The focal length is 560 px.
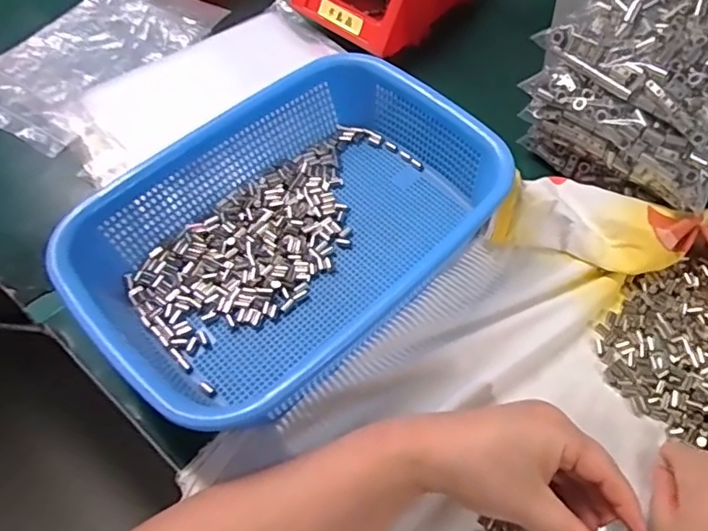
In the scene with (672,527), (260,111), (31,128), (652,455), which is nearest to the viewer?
(672,527)

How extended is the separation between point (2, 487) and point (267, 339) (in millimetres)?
1002

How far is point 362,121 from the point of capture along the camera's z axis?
510 mm

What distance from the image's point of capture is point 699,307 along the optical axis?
1.273 ft

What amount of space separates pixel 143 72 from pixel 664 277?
0.508 m

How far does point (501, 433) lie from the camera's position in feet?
1.002

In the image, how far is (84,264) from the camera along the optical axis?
1.360ft

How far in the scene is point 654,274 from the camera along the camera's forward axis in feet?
1.341

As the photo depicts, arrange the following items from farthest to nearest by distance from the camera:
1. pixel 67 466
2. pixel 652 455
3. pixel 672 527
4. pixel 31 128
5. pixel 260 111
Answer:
pixel 67 466, pixel 31 128, pixel 260 111, pixel 652 455, pixel 672 527

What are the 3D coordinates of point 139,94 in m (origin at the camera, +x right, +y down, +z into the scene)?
(-0.201, -0.167, 0.578)

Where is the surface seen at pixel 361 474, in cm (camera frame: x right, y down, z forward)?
(0.6, 10.9, 30.7)

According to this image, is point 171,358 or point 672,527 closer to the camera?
point 672,527

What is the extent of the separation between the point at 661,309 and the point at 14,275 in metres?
0.495

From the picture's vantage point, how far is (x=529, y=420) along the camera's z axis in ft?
1.002

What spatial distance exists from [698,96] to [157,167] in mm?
385

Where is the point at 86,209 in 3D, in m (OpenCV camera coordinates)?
(-0.173, -0.039, 0.409)

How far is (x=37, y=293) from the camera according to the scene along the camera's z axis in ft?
1.568

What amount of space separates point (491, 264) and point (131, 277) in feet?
0.887

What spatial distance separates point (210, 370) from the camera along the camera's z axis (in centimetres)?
41.7

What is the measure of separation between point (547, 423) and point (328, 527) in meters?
0.129

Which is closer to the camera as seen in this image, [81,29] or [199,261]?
[199,261]

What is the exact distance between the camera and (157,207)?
447 mm
